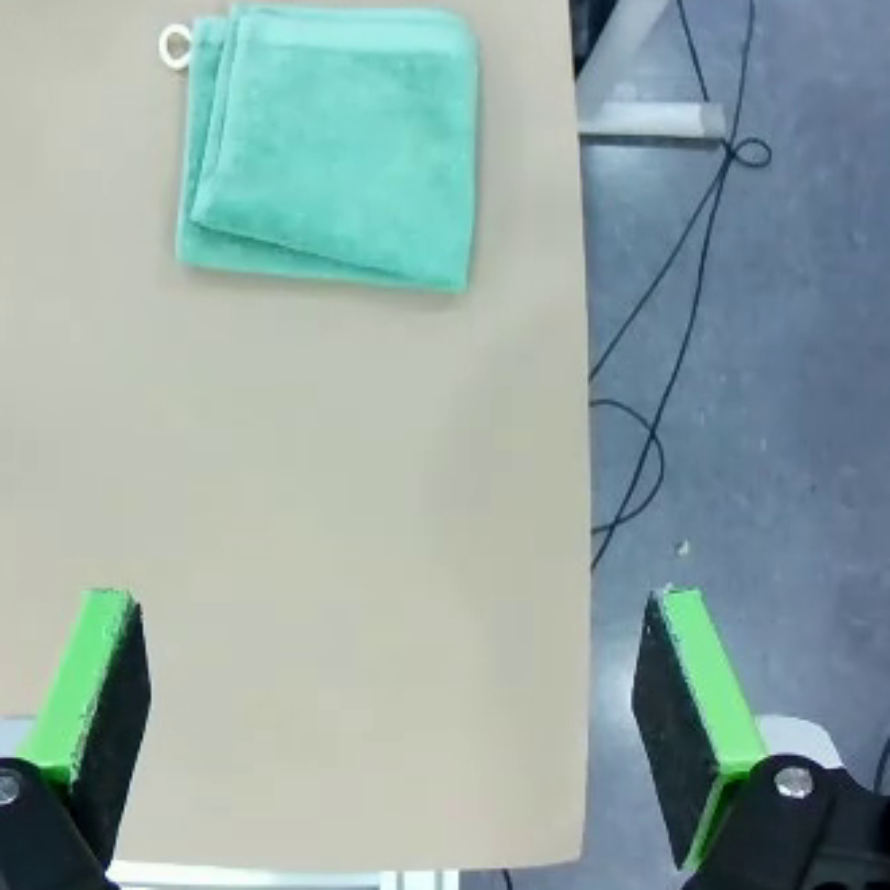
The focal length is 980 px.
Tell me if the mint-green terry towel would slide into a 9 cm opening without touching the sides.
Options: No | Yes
No
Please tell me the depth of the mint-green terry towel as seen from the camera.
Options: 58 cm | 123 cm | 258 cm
58 cm
